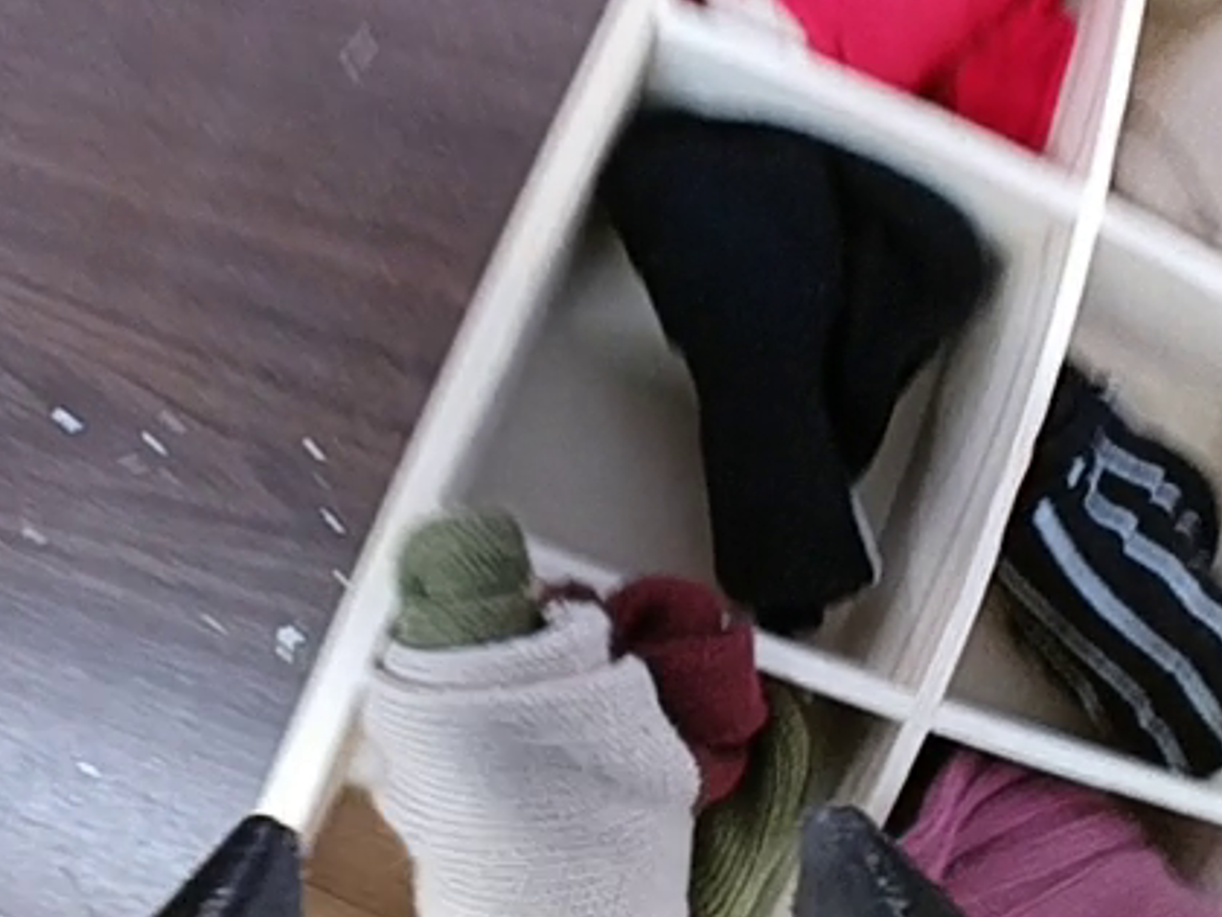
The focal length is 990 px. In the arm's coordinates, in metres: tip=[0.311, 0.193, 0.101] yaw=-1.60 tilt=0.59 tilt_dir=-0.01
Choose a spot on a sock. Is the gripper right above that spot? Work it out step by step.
Sock: at (533, 778)
Where the gripper would land: (555, 794)
Error right in the image ≈ -0.002 m
Error up in the image ≈ 0.003 m
Image right, in the arm's axes = (cos(yaw), sin(yaw)) = (cos(-1.60), sin(-1.60)) = (-0.029, -1.000)
Image up, in the arm's axes = (-sin(yaw), cos(yaw)) = (1.000, -0.029)
Move = error right × image right + error up × image up = -0.002 × (-0.029, -1.000) + 0.003 × (1.000, -0.029) = (0.003, 0.002) m
New position = tip + move = (0.311, 0.193) + (0.003, 0.002) = (0.314, 0.195) m
Length of the move = √(0.003² + 0.002²) = 0.004 m
Lined up (within 0.02 m)? 0.004 < 0.02, so yes
